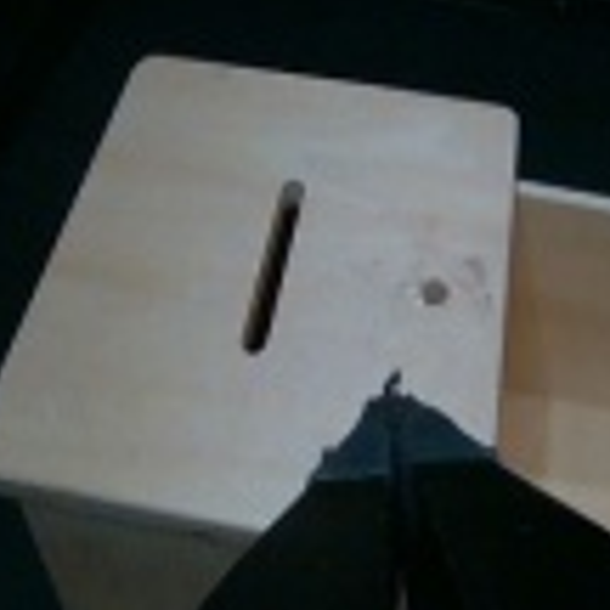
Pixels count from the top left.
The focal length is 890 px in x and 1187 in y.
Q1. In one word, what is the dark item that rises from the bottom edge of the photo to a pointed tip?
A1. Gripper

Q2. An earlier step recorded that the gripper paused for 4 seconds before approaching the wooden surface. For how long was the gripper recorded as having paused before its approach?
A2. 4 seconds

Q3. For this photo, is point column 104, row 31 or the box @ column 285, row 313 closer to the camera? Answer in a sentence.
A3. Measured from the camera, the closer of point column 104, row 31 and the box @ column 285, row 313 is the box @ column 285, row 313.

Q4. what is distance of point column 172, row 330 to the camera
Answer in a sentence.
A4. Along the camera's viewing axis, point column 172, row 330 is 11.4 inches out.

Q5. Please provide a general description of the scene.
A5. A pale wooden object with a flat, rounded-corner top occupies much of the view, and its top has a narrow slot and a small round mark. A dark gripper extends over it from the bottom edge, and a further wooden section is visible at the right. The surrounding background is very dark.

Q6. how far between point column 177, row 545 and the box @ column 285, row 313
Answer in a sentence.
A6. As the crow flies, point column 177, row 545 to the box @ column 285, row 313 is 2.5 inches.

